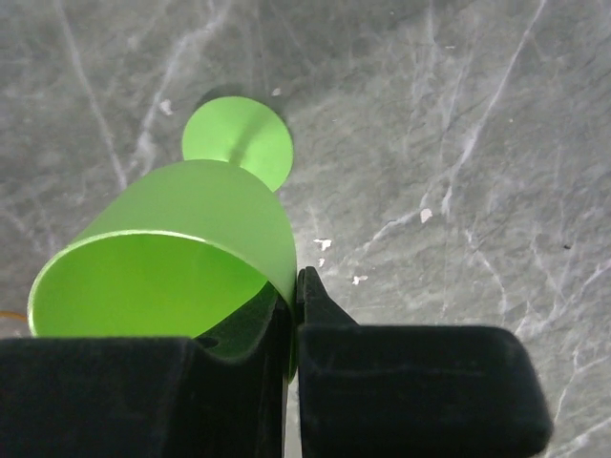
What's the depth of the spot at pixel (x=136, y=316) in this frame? about 5.7 in
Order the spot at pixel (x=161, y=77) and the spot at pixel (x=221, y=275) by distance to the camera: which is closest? the spot at pixel (x=221, y=275)
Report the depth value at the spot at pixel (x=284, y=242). about 5.0 in
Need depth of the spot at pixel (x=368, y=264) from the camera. about 11.5 in
